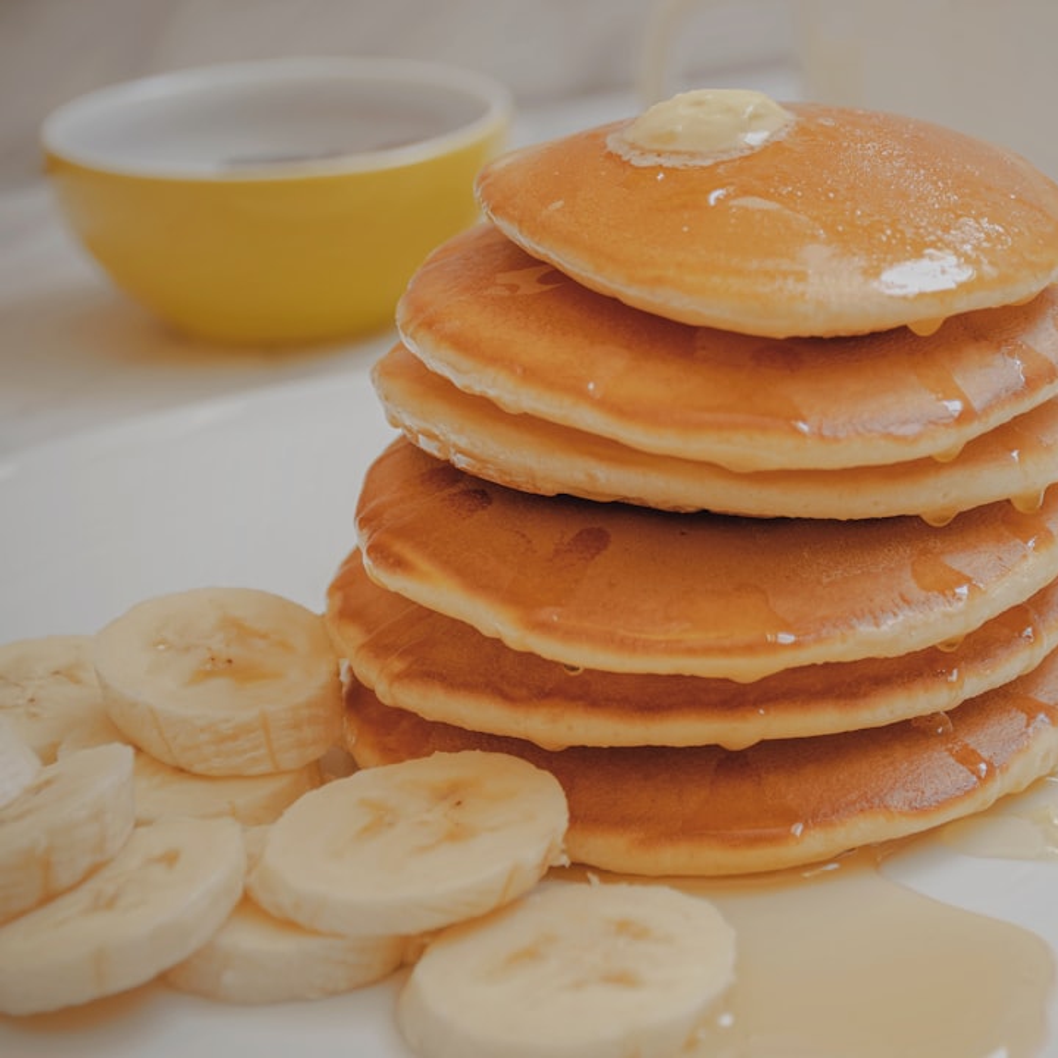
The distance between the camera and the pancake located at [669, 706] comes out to 0.30 metres.
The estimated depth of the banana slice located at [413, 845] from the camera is 0.29 metres.
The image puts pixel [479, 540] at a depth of 0.31 metres.
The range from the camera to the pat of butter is 0.32 metres.
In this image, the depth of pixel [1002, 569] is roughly 0.31 metres.
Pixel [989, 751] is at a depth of 0.32 metres.
